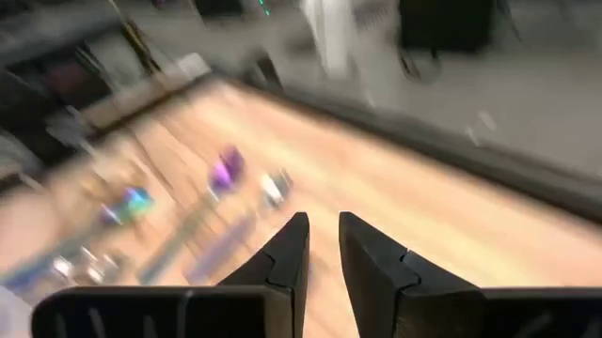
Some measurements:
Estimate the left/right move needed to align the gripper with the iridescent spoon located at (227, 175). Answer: Estimate: 0.107 metres left.
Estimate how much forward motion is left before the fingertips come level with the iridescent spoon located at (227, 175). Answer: 0.286 metres from the fingertips.
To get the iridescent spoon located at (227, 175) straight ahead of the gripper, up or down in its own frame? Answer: You'd move down.
